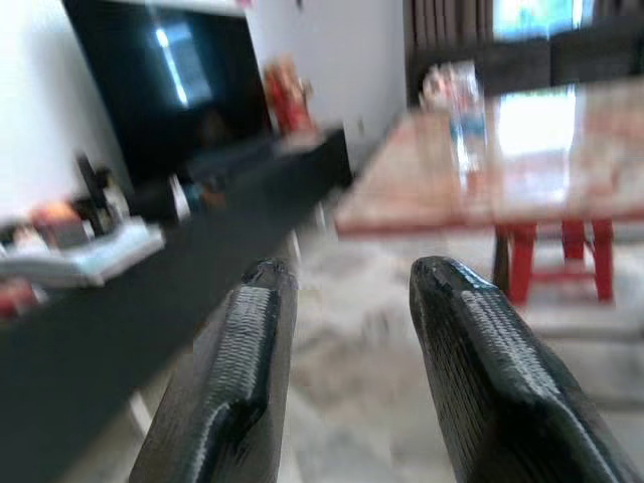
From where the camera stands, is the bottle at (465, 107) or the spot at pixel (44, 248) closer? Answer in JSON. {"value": "bottle at (465, 107)"}
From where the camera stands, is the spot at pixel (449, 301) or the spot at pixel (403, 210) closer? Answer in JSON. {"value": "spot at pixel (449, 301)"}
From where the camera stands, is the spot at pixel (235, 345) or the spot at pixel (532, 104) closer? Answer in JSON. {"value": "spot at pixel (235, 345)"}
